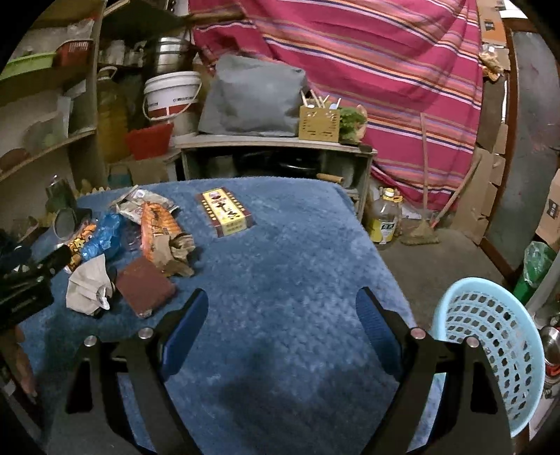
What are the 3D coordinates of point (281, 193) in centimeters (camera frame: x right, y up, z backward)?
(0.1, 7.3, -42.2)

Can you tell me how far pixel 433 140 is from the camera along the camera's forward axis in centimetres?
103.2

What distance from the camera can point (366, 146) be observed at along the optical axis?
2.247 ft

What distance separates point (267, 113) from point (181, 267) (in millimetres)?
718

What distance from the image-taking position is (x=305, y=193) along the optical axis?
421mm

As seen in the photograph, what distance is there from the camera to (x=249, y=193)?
42.1 centimetres

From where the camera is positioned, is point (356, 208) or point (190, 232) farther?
point (356, 208)

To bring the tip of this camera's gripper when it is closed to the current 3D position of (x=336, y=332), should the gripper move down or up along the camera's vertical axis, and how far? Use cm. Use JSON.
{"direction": "down", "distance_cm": 5.8}

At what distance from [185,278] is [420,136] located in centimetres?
141.2

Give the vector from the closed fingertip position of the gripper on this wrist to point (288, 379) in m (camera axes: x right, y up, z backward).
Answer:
(0.005, -0.081, -0.012)

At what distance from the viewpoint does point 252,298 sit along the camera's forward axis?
21.4cm

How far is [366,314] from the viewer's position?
0.321 feet

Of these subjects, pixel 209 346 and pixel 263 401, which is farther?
pixel 209 346

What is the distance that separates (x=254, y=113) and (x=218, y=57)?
1.785 ft

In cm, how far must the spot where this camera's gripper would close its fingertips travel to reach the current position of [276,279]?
10.9

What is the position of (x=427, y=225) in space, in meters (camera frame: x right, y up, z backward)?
(0.959, 0.029, -1.172)

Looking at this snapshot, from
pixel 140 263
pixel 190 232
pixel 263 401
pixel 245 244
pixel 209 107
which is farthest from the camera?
pixel 209 107

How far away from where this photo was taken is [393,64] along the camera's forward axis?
80.4cm

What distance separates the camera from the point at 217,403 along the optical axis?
119 millimetres

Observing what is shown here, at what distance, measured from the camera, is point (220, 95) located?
0.774m

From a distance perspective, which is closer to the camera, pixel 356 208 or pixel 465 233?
pixel 356 208

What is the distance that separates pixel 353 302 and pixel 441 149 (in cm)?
141.4

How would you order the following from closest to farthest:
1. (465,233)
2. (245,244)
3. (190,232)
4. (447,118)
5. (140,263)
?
1. (140,263)
2. (245,244)
3. (190,232)
4. (447,118)
5. (465,233)

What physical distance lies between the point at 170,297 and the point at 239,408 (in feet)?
0.459

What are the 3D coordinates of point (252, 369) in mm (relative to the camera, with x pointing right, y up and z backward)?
(-23, -113, -148)

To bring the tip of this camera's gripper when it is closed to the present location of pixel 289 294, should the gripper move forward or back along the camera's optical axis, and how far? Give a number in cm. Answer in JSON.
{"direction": "forward", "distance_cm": 9.0}

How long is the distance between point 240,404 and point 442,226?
172.4cm
